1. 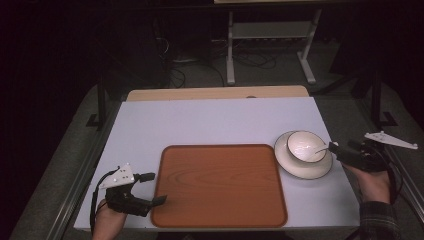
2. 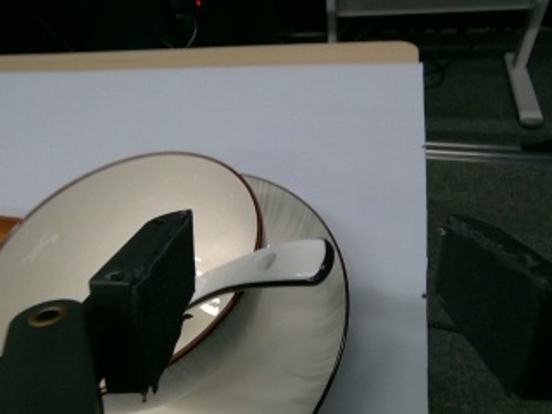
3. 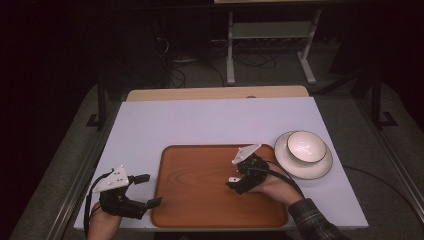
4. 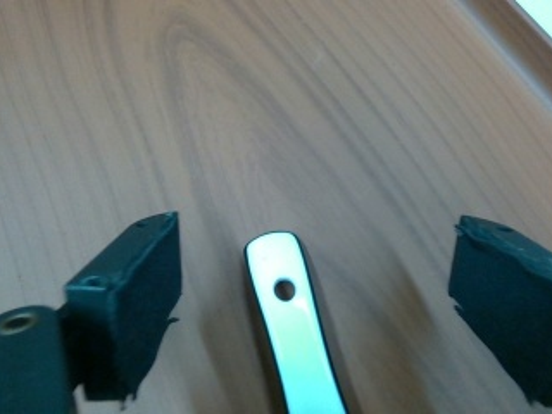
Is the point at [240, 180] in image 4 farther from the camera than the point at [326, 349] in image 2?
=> No.
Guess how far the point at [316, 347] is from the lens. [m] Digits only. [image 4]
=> 0.100
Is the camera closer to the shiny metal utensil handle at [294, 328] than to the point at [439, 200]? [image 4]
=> Yes.
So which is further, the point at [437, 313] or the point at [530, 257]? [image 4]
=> point at [437, 313]
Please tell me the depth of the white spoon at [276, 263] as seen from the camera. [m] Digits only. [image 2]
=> 0.118
